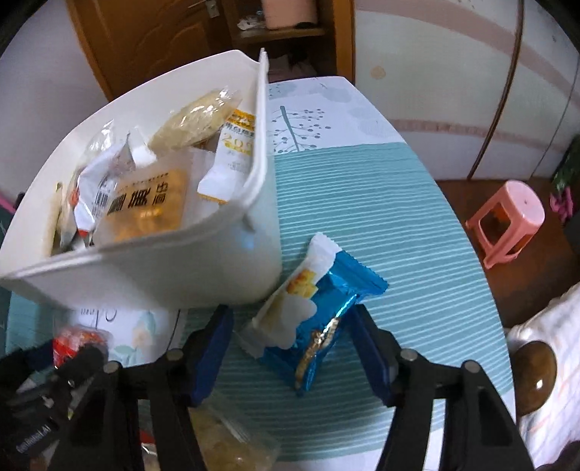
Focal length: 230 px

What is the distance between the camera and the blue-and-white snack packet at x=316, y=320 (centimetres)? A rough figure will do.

Estimated at 10 cm.

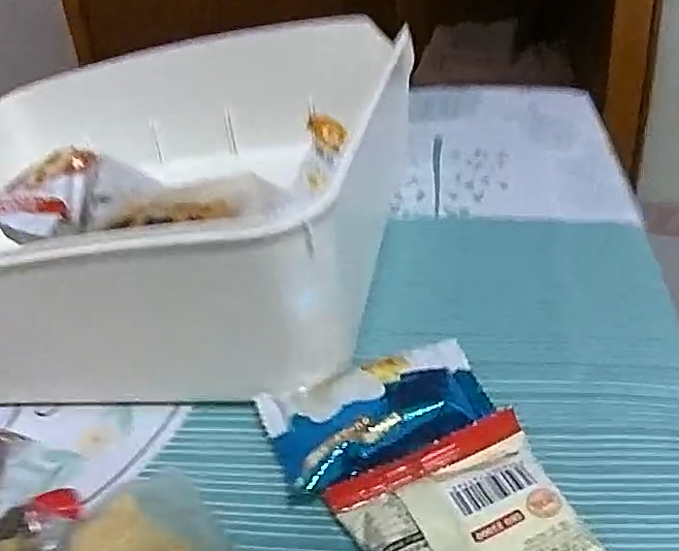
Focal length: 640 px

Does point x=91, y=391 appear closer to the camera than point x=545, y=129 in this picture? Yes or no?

yes

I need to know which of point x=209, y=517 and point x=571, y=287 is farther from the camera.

Point x=571, y=287 is farther.

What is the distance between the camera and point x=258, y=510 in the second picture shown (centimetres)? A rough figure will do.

It's roughly 21 cm from the lens.

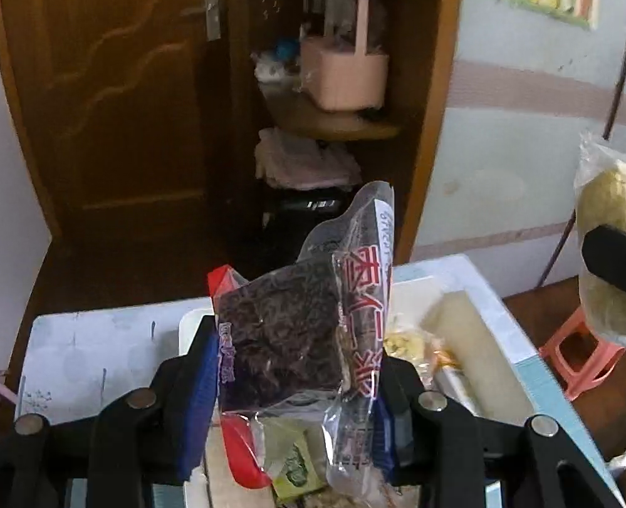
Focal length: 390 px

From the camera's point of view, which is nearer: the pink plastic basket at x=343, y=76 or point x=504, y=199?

the pink plastic basket at x=343, y=76

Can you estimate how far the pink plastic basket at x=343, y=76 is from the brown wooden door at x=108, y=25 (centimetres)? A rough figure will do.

Around 82 cm, point to point.

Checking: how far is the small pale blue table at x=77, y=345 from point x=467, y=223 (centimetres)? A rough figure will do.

It's about 102 cm.

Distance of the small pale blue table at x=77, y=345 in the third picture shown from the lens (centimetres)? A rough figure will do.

Looks like 42 cm.

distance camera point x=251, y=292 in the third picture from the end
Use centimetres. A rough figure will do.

It's about 11 cm away.

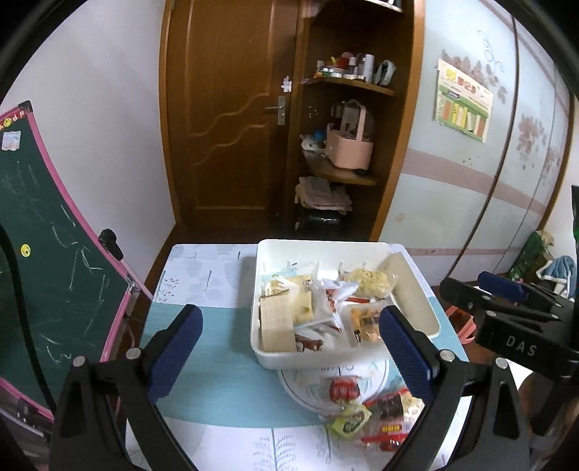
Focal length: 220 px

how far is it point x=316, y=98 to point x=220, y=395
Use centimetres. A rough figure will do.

144 cm

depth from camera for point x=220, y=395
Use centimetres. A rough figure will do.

28 cm, roughly.

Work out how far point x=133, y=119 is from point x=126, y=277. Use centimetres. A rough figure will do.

Looks like 86 cm.

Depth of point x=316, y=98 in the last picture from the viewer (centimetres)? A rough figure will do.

113 cm from the camera.

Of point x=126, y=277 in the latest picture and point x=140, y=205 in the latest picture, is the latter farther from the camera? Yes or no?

yes

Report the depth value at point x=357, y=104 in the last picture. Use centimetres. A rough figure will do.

Somewhere near 82 cm.

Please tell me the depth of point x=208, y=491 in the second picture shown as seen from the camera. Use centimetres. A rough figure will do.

Looks like 22 cm.

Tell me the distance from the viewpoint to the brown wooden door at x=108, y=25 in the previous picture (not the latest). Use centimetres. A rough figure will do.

That's 97 cm.

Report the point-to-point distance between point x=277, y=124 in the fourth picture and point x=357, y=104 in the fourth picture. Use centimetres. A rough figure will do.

58 cm

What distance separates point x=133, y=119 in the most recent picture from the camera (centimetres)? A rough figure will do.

Roughly 82 cm.

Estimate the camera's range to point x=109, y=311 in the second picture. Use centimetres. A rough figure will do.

About 22 cm.

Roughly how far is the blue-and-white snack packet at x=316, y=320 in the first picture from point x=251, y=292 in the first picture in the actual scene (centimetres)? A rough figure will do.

It's about 4 cm.

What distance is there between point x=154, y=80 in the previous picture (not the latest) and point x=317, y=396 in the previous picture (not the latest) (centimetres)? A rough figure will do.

The distance is about 134 cm.

